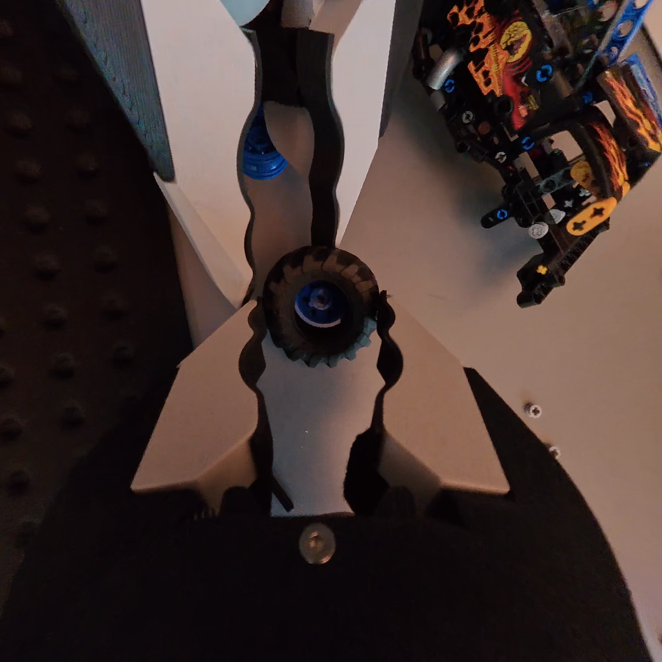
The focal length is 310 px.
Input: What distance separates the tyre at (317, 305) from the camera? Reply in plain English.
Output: The distance between the lens and the tyre at (317, 305) is 0.147 metres.
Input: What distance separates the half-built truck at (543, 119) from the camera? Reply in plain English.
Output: The distance between the lens and the half-built truck at (543, 119) is 0.124 metres.
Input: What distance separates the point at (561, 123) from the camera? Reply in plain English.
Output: The distance between the lens and the point at (561, 123) is 0.120 metres.
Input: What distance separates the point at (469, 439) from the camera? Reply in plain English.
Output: The distance between the lens and the point at (469, 439) is 0.072 metres.
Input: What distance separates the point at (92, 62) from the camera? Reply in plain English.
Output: The distance between the lens and the point at (92, 62) is 0.138 metres.
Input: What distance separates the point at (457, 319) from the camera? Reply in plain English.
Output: The distance between the lens and the point at (457, 319) is 0.182 metres.
